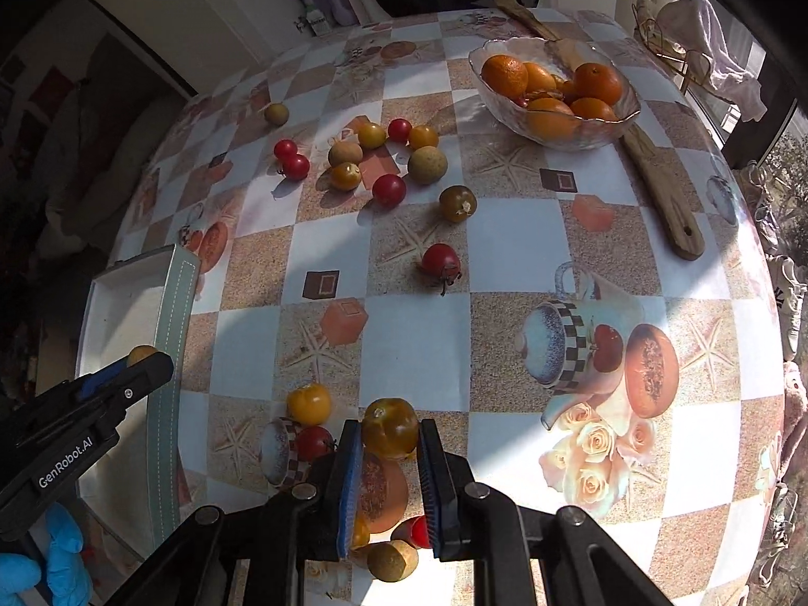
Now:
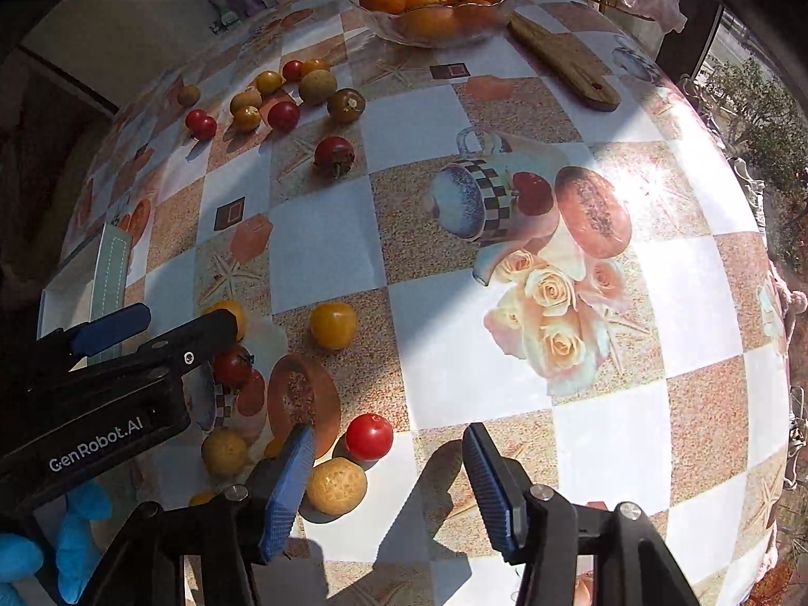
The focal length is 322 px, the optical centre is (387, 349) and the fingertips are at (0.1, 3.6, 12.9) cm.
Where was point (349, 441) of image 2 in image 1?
[413, 532]
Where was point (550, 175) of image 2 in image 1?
[625, 332]
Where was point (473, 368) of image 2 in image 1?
[521, 493]
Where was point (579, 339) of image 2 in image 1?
[606, 482]
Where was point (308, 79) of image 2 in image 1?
[420, 157]
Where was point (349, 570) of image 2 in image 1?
out of view
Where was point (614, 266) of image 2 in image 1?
[651, 425]
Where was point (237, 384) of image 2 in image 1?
[314, 458]
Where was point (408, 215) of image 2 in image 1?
[500, 350]
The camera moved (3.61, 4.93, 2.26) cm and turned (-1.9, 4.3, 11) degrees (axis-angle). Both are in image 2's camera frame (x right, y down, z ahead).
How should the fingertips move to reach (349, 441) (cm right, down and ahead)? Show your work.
Match in image 1: (413, 532)
Lens distortion: too large to triangulate
Estimated depth ≈ 12.9 cm
Right of the camera = (x - centre x) × depth / focal length = (349 - 387) × 12.9 / 322 = -1.5 cm
Down from the camera = (y - centre y) × depth / focal length = (441 - 349) × 12.9 / 322 = 3.7 cm
Offset = (right, down, depth) - fingertips = (-1.5, 3.7, 12.9) - (0.1, 3.6, 12.9) = (-1.6, 0.1, 0.0) cm
Between the fingers? yes
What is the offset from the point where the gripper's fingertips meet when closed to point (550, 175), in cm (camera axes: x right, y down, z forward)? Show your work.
Match in image 1: (625, 332)
Lens distortion: too large to triangulate
Estimated depth ≈ 13.1 cm
Right of the camera ≈ 8.3 cm
Down from the camera ≈ -8.8 cm
Offset = (right, down, depth) - fingertips = (8.3, -8.8, 13.1) - (0.1, 3.6, 12.9) = (8.2, -12.4, 0.2) cm
Between the fingers? no
